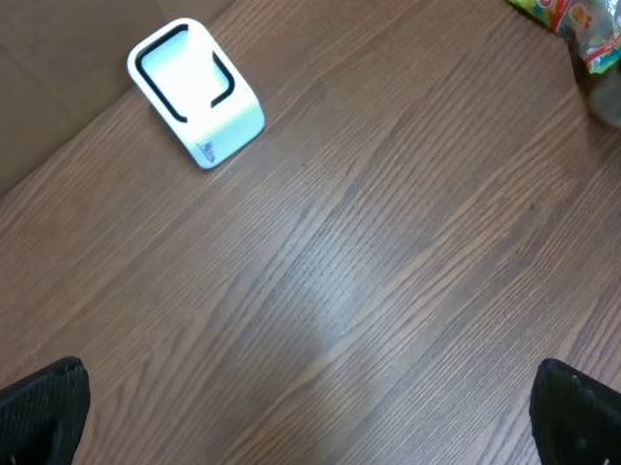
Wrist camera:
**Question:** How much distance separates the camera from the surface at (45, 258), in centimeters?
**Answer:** 45.1 cm

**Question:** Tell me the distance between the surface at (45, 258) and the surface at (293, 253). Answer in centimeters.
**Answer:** 27.0 cm

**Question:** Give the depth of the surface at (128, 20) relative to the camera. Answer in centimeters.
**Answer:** 43.7 cm

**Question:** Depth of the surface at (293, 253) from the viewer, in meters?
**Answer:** 0.449 m

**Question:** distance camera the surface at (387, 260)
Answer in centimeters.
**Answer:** 44.6 cm

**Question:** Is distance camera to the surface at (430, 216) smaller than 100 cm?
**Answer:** Yes

